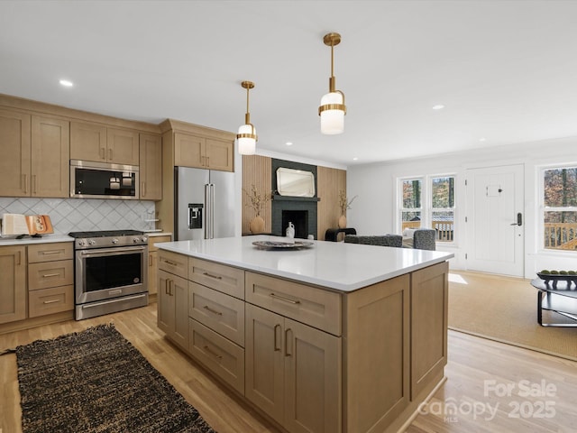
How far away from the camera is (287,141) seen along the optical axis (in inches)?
199

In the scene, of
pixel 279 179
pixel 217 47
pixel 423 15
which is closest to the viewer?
pixel 423 15

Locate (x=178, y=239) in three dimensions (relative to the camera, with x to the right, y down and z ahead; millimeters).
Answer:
(-1456, 303, 3855)

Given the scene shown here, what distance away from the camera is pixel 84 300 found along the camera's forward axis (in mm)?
3197

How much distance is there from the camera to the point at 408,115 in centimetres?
361

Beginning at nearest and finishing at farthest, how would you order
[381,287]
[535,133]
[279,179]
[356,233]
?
1. [381,287]
2. [535,133]
3. [279,179]
4. [356,233]

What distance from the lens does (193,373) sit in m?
2.11

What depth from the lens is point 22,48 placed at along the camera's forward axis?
84.4 inches

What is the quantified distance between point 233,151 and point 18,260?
111 inches

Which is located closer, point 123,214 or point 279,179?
point 123,214

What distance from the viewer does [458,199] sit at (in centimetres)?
602

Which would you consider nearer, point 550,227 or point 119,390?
point 119,390

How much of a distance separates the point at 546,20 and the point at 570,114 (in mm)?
2493

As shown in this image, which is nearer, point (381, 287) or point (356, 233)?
point (381, 287)

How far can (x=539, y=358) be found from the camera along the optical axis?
234cm

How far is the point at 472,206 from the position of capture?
5.83 m

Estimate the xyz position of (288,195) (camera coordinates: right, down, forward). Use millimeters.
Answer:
(-10, -450, 6211)

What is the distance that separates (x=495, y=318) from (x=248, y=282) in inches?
118

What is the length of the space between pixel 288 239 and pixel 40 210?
304 centimetres

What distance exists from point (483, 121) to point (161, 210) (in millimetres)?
4512

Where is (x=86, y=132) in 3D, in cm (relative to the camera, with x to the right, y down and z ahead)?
(-243, -101, 351)

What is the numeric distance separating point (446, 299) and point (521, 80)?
7.19 feet

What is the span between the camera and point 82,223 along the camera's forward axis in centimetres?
373
